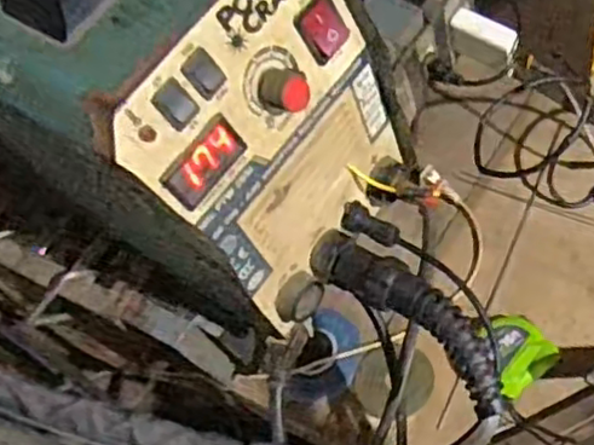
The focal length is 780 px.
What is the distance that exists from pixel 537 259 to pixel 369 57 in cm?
32.5

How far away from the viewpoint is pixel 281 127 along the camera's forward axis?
1.465 feet

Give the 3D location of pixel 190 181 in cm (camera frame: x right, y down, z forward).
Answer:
(-4.7, -1.9, 41.9)

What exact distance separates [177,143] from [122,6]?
0.206ft

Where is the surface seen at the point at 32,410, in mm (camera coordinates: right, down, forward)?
(-145, 111, 512)

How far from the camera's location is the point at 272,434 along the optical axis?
589 mm

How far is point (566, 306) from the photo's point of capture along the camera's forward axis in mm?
682

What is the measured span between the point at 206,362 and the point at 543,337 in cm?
27.2

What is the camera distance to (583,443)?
609 millimetres

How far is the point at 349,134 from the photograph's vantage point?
50.3cm

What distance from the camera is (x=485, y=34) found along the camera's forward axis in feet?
2.20

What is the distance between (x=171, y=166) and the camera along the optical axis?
41.0 cm

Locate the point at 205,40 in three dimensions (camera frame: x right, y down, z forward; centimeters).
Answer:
(-3.7, -8.4, 39.9)

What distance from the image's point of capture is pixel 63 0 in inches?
15.64

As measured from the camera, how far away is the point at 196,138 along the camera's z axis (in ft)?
1.36
